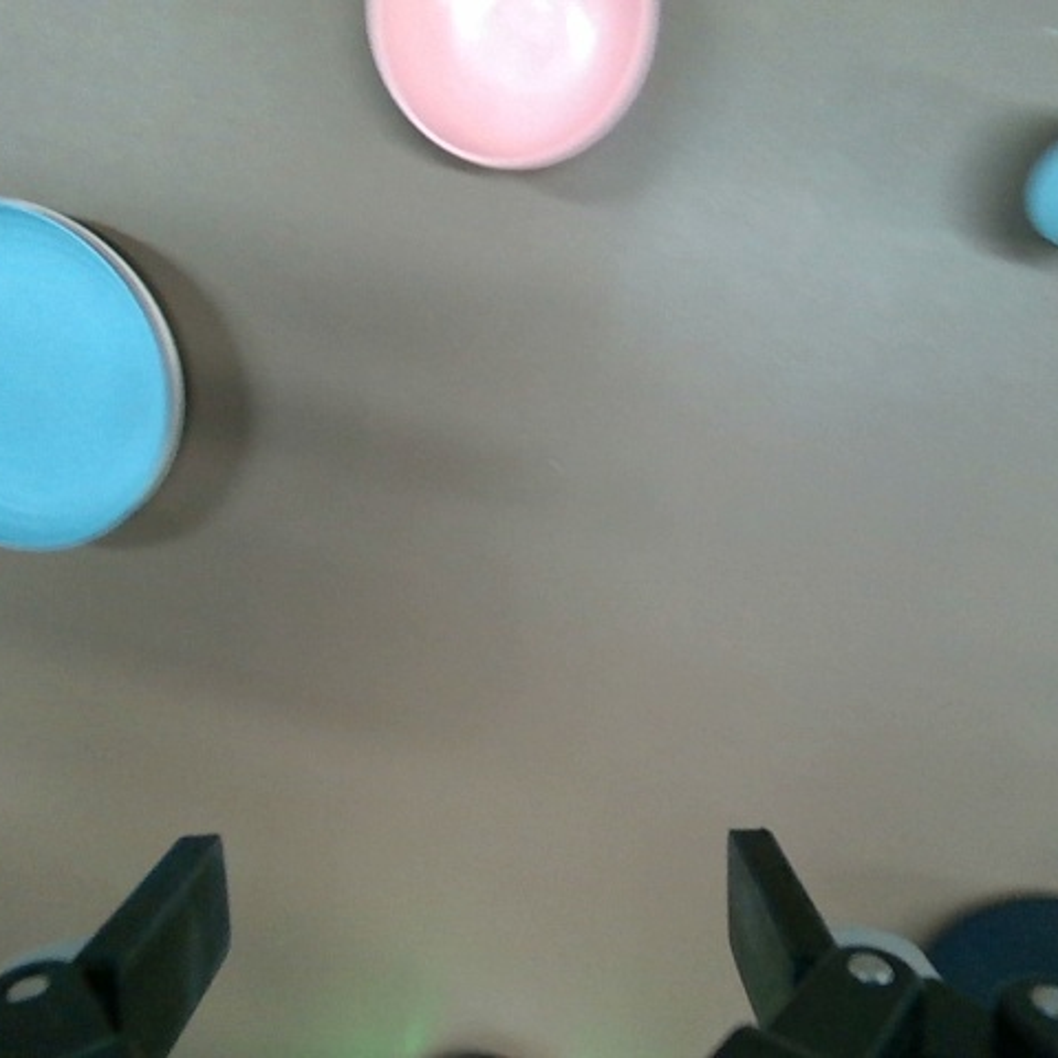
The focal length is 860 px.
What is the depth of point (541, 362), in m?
0.506
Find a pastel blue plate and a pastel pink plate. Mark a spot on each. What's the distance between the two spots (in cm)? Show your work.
Pastel blue plate: pixel (9, 375), depth ≈ 52.4 cm
Pastel pink plate: pixel (514, 82), depth ≈ 45.4 cm
Gap in the image plane ≈ 34.6 cm
Depth gap = 52.4 - 45.4 = 7.0 cm
Distance = sqrt(gap in the image plane^2 + depth gap^2) = sqrt(34.6^2 + 7.0^2) = 35.3 cm
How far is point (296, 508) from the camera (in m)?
0.548
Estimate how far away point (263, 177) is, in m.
0.488
